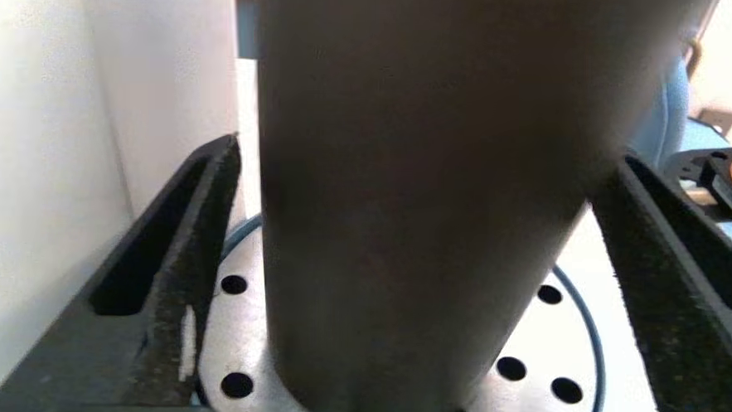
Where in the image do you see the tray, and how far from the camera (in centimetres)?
559,369, 16.6cm
